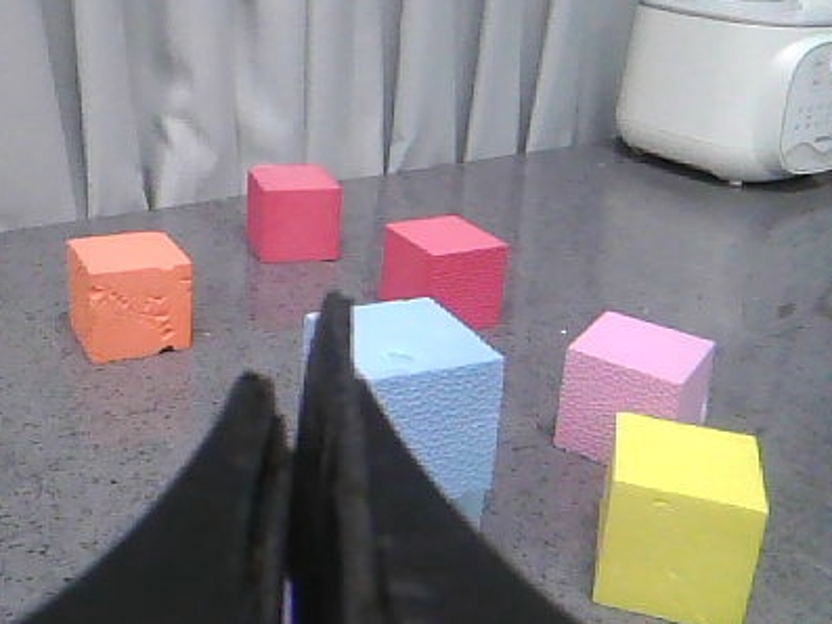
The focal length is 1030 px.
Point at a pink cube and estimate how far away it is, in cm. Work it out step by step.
Position in the image: (633, 367)
Edges: (562, 380), (705, 403)
Apparent size = √((705 - 562)² + (403 - 380)²) = 145 px
Physical size ≈ 8.0 cm
Depth = focal length · physical size / apparent size = 1030 · 8.0 / 145 = 56.8 cm
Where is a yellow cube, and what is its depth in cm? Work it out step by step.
Position in the image: (684, 493)
Edges: (664, 617), (699, 428)
Apparent size = √((699 - 664)² + (617 - 428)²) = 192 px
Physical size ≈ 8.2 cm
Depth = focal length · physical size / apparent size = 1030 · 8.2 / 192 = 44.0 cm
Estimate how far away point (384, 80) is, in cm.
101.0
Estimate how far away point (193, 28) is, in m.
0.853
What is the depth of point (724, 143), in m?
1.019
